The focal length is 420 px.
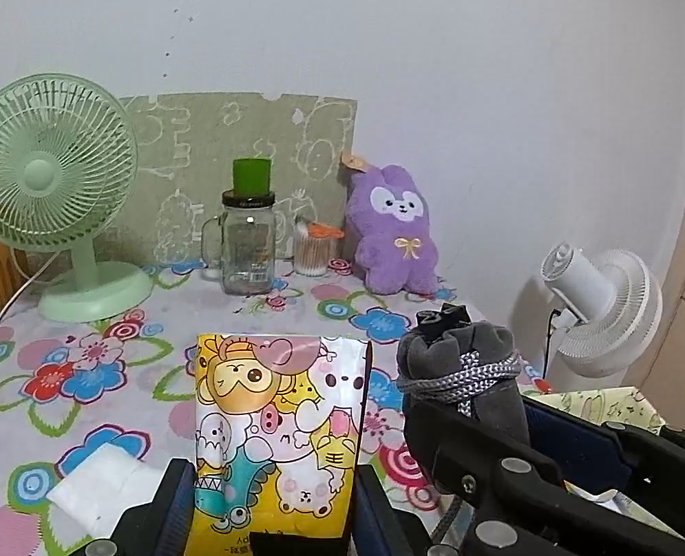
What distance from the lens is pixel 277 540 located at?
3.66 inches

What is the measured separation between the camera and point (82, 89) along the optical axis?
35.8cm

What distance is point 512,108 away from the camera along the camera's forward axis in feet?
2.482

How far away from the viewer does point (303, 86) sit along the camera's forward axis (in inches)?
25.15

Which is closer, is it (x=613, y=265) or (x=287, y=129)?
(x=287, y=129)

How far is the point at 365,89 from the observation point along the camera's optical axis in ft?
2.198

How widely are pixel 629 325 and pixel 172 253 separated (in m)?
0.853

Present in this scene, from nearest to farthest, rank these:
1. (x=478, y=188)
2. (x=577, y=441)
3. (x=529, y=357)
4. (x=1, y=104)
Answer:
(x=577, y=441) < (x=1, y=104) < (x=478, y=188) < (x=529, y=357)

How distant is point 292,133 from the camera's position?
664mm

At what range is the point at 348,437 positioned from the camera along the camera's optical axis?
0.347ft

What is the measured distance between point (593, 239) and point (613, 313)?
11.39 inches

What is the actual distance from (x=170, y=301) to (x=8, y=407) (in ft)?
0.899

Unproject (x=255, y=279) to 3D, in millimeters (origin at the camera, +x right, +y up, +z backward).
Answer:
(-121, -1, -583)

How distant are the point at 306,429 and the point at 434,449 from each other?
36 mm

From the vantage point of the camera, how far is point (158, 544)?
0.066 m

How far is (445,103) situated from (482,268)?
1.157ft

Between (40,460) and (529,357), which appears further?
(529,357)

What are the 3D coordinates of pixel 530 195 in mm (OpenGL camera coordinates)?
(408, 192, -847)

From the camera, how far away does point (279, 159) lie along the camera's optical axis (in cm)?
67.6

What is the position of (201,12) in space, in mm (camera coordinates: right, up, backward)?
(-189, 426, -540)

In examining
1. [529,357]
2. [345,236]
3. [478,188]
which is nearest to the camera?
[345,236]

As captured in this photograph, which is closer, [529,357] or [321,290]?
[321,290]
